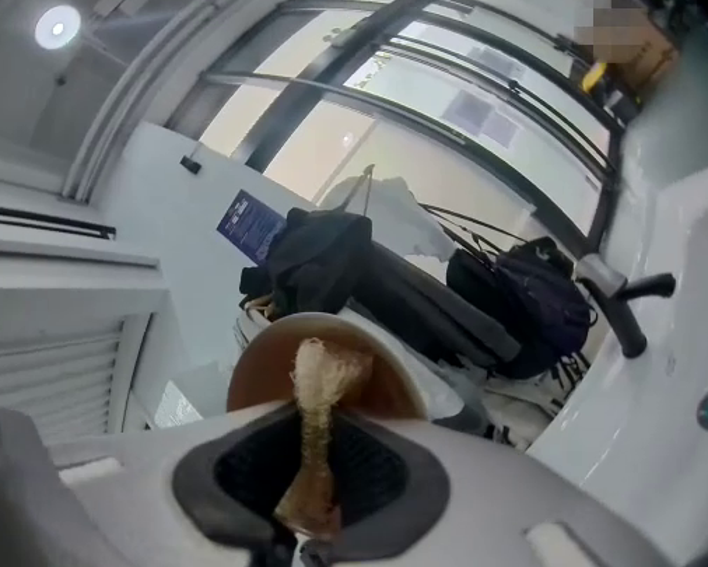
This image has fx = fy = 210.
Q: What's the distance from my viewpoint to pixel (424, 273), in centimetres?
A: Roughly 59.7cm
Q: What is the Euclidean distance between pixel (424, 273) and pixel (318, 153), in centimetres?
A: Roughly 140.3cm
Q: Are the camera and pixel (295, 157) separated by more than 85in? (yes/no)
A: No
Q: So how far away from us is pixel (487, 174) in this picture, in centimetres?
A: Roughly 128.1cm
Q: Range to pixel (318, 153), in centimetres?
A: Roughly 148.7cm
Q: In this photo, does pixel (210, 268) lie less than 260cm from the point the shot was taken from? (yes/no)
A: Yes
